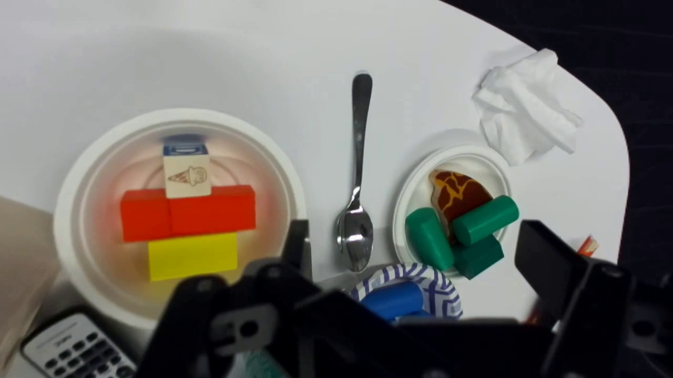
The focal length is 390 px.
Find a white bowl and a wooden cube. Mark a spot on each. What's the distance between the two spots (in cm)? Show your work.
White bowl: at (118, 166), depth ≈ 25.2 cm
Wooden cube: at (185, 156), depth ≈ 26.1 cm
Offset across the image ≈ 4.1 cm
Depth offset = 26.1 − 25.2 = 0.9 cm
Distance = √(offset across the image² + depth offset²) = √(4.1² + 0.9²) = 4.2 cm
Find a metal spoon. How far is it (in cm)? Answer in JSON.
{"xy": [354, 222], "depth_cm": 34.9}
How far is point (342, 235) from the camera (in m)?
0.345
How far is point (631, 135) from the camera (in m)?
1.618
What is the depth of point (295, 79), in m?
0.321
